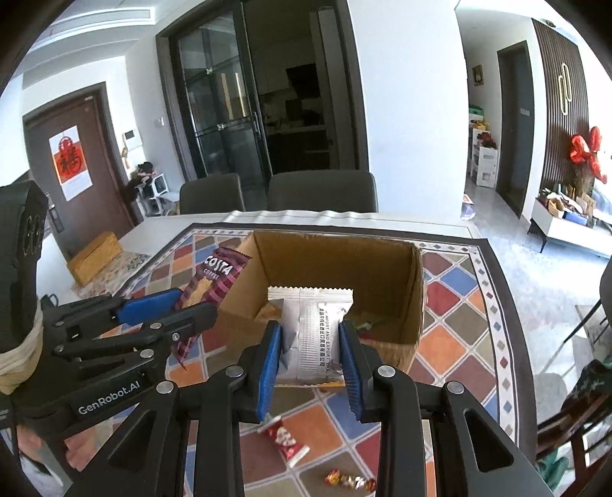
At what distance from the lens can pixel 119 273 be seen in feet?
2.07

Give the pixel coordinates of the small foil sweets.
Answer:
[350, 480]

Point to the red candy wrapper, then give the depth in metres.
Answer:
[285, 440], 0.217 metres

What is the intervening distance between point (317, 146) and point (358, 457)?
3481 millimetres

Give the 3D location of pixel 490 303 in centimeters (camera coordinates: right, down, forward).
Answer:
(33.5, 7.5, 33.6)

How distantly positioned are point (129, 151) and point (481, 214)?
3669 mm

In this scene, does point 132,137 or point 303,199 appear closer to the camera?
point 303,199

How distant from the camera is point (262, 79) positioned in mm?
2770

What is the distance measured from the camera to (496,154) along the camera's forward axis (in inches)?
87.90

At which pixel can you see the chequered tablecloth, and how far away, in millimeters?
[451, 348], 294 millimeters

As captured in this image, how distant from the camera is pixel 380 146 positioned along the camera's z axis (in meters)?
1.19

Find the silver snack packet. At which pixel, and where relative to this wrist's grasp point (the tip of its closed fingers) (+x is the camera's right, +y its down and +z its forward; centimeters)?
(312,337), offset (0.0, -0.2, -2.1)

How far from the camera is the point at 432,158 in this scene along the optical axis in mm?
1117

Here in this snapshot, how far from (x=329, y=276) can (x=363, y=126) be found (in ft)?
3.78

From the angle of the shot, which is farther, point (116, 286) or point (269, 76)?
point (269, 76)

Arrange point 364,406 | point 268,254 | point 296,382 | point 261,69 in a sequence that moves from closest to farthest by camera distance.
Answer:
point 364,406 → point 296,382 → point 268,254 → point 261,69

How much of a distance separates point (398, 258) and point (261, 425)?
281 mm

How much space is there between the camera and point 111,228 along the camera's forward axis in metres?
1.73

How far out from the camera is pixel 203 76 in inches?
49.83

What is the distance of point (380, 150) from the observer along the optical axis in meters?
1.20

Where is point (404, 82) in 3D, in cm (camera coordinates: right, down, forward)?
(50.5, -96.0, 89.8)
